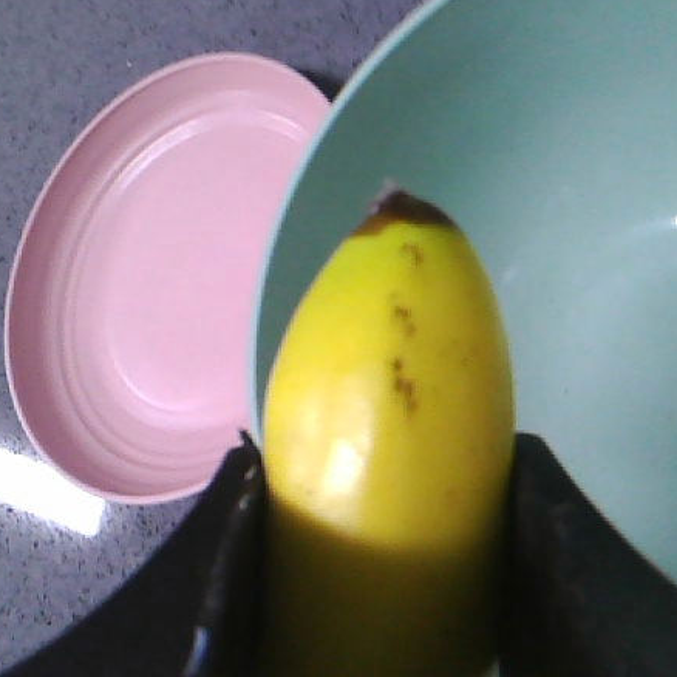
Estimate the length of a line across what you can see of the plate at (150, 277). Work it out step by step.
Real span ≈ 20.5 cm
Edges: (92, 493), (204, 56)
Apparent span = √((204 − 92)² + (493 − 56)²) = 451 px
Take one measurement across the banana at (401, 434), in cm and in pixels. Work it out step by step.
Real span ≈ 3.3 cm
Edges: (263, 433), (513, 436)
Apparent span = √((513 − 263)² + (436 − 433)²) = 250 px
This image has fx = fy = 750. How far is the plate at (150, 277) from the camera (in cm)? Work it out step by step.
Distance = focal length × real span ÷ apparent span = 750 × 20.5 ÷ 451 = 34.1 cm
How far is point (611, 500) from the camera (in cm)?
23.4
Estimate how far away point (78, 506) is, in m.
0.355
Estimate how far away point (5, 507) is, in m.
0.378
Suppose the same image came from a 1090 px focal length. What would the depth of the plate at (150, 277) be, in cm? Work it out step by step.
Distance = focal length × real span ÷ apparent span = 1090 × 20.5 ÷ 451 = 49.5 cm
